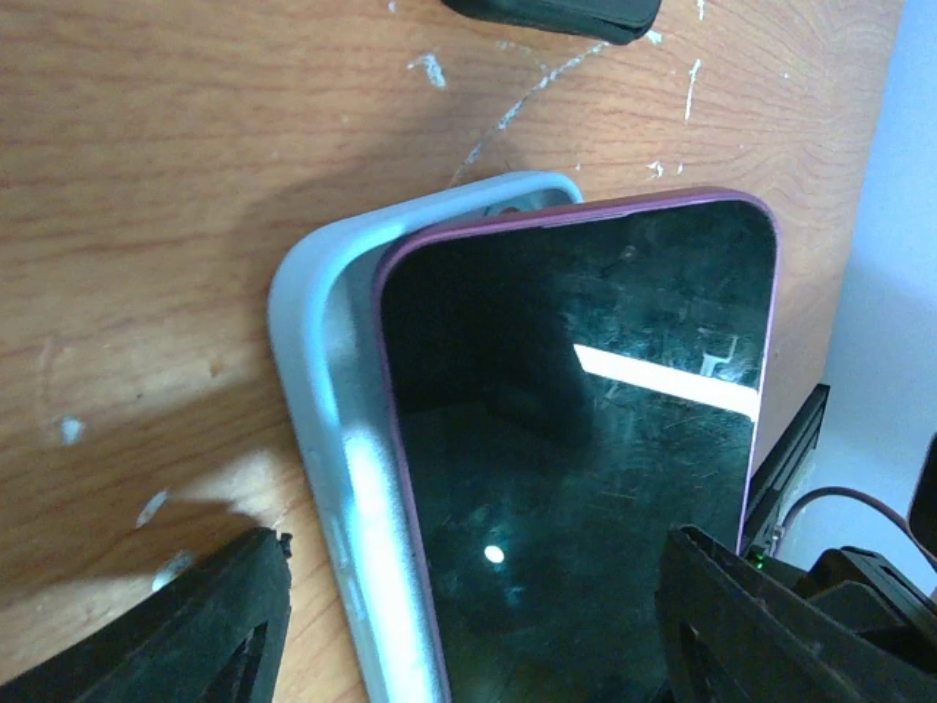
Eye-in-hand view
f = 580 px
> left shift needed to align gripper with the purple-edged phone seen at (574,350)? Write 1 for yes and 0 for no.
0
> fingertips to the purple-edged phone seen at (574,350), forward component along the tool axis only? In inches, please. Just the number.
0.8
